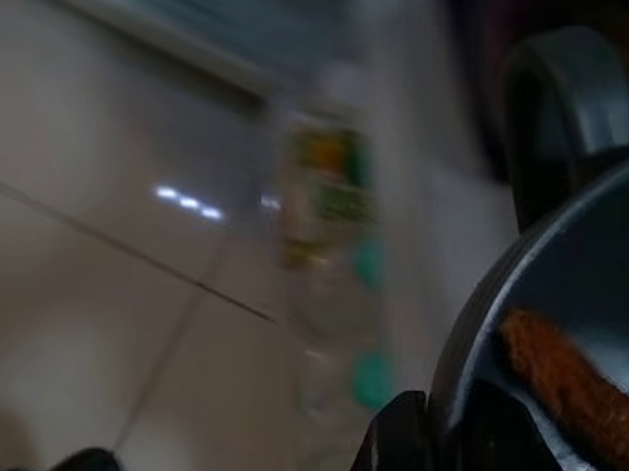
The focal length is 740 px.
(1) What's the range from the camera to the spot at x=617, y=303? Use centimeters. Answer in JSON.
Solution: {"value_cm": 13.2}
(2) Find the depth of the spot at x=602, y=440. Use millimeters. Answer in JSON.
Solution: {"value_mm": 133}
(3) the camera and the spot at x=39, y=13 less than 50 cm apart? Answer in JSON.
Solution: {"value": false}
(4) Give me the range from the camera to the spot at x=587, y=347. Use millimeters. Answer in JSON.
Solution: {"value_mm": 136}
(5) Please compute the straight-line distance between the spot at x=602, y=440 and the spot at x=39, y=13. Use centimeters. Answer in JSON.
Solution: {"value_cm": 95.9}
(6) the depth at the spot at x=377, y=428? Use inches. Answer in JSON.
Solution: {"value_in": 3.5}
